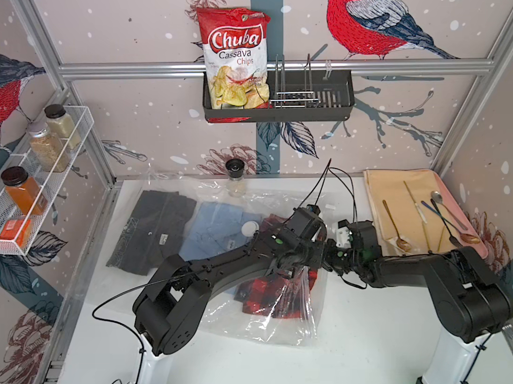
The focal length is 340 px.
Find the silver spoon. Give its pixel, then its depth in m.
(436, 197), 1.154 m
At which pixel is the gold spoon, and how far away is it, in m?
(385, 207), 1.142 m
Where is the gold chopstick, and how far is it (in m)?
(424, 221), 1.097 m
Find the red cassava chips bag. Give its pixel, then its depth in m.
(235, 40), 0.831 m
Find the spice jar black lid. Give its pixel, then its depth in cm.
(60, 123), 82.0 cm
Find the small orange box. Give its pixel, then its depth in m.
(10, 230), 0.679 m
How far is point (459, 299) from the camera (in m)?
0.518
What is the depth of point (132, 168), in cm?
126.2
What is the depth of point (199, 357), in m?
0.851
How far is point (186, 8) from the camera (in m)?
0.871
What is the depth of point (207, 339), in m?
0.857
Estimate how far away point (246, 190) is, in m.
1.191
